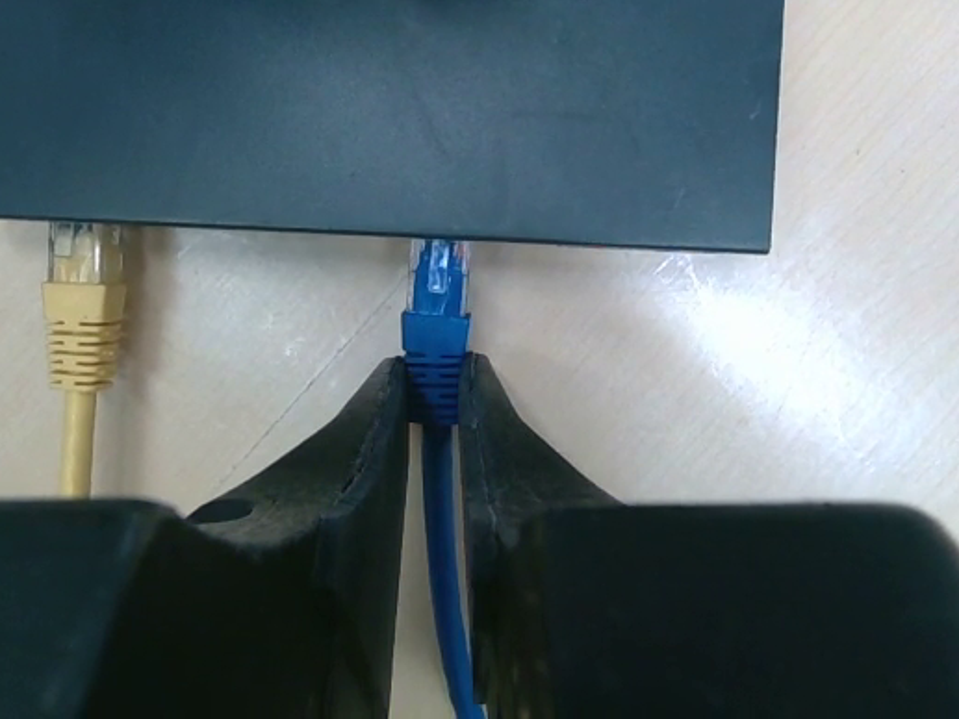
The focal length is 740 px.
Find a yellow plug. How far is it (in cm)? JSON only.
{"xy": [84, 291], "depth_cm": 14.1}
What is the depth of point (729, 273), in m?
0.15
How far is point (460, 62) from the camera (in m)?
0.13
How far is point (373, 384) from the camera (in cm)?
12.6
